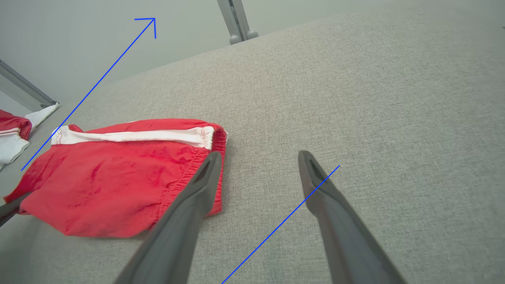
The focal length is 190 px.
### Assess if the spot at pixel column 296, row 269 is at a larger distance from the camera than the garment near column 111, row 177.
no

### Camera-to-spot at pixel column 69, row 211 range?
21.6 cm

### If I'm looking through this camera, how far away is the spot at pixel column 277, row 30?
71.9 cm

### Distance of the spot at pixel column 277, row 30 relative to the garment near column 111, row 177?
72.1 cm

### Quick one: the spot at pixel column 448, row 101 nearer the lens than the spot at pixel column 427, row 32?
yes

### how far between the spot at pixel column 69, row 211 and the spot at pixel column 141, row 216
9.9 cm

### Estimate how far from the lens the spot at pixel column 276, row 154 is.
21.1 cm

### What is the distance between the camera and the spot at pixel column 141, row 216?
19.9 cm

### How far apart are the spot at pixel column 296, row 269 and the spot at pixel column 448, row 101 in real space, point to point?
22.7 cm

